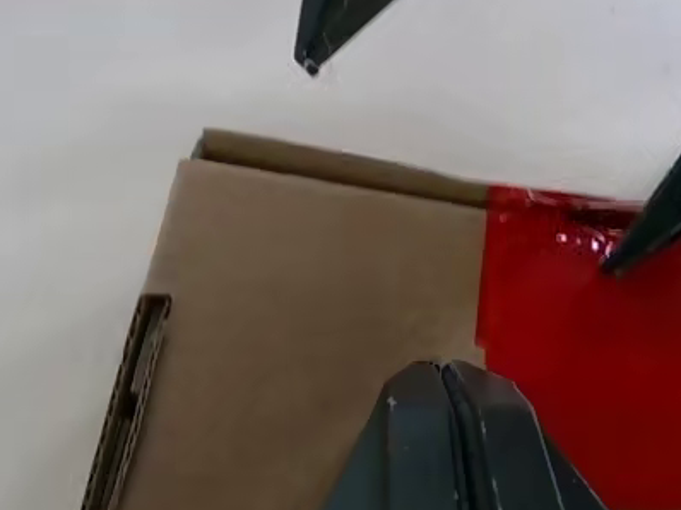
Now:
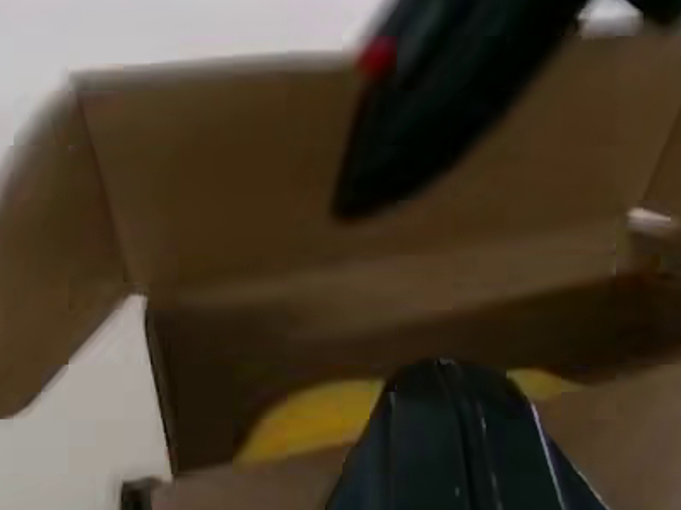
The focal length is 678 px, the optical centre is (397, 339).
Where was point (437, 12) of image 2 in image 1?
out of view
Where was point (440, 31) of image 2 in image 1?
out of view
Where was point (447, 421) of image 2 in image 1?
on the gripper
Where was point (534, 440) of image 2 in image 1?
on the gripper
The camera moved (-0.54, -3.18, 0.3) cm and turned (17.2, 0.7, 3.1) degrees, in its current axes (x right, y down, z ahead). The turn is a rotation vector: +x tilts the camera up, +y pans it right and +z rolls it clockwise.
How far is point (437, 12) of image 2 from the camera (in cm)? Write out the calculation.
Match in image 1: out of view, so can't triangulate
Depth by eye ≈ 13.4 cm
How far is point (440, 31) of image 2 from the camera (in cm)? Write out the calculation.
Match in image 1: out of view, so can't triangulate
Depth by eye ≈ 13.3 cm
